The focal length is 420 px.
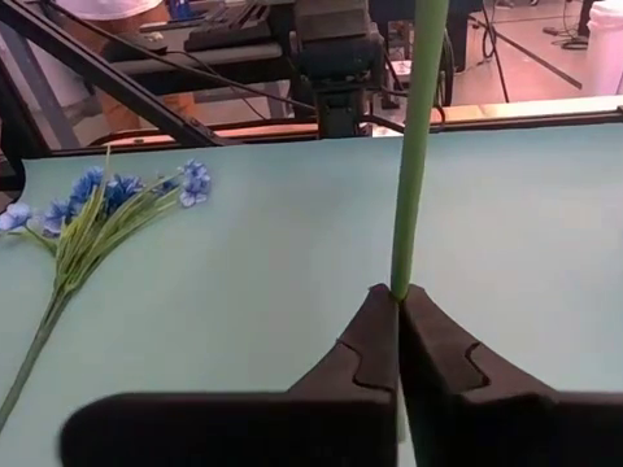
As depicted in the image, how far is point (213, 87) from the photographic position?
732mm

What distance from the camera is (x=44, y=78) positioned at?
0.506 meters

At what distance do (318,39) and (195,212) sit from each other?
0.199 meters

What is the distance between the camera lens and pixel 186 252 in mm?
368

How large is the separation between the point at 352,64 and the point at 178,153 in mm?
215

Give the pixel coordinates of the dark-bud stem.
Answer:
[415,143]

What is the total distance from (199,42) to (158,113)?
1.228 feet

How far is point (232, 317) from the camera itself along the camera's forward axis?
298 mm

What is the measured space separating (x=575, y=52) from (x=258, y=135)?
12.643ft

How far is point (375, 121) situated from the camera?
460 mm

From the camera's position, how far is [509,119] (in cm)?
47.3

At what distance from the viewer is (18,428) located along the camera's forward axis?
253 mm

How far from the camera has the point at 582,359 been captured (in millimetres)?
224

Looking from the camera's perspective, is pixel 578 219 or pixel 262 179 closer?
pixel 578 219

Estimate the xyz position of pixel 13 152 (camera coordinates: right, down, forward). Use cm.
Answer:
(-32.9, -9.0, 50.2)

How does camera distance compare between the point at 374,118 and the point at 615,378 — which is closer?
the point at 615,378

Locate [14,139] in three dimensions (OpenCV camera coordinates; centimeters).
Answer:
(-32.3, -10.3, 49.5)

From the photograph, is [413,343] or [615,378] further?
[615,378]
